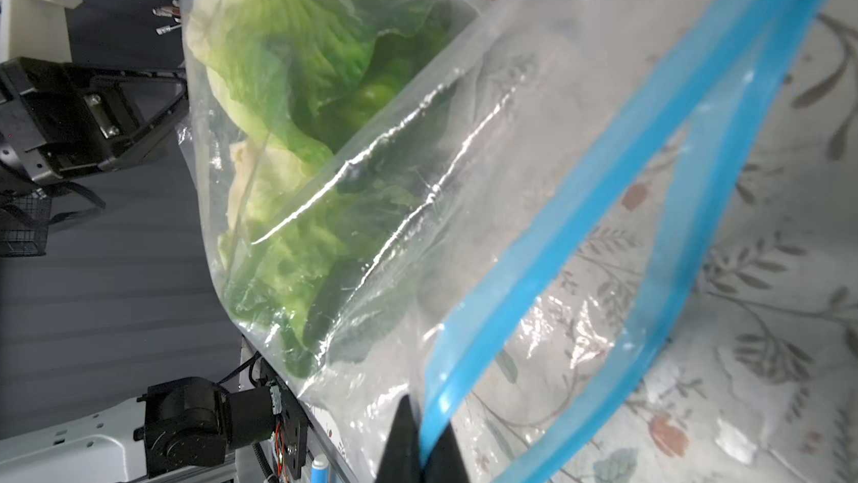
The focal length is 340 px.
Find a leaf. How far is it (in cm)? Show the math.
Location: (616, 468)
Edge pixels: (593, 469), (635, 469)
Size in pixels = 635 − 593 = 42 px
True size ≈ 1.5 cm
Depth = focal length × true size ÷ size in pixels = 340 × 1.5 ÷ 42 = 12.1 cm
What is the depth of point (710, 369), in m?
0.112
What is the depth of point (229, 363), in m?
0.695
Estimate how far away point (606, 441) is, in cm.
13.6
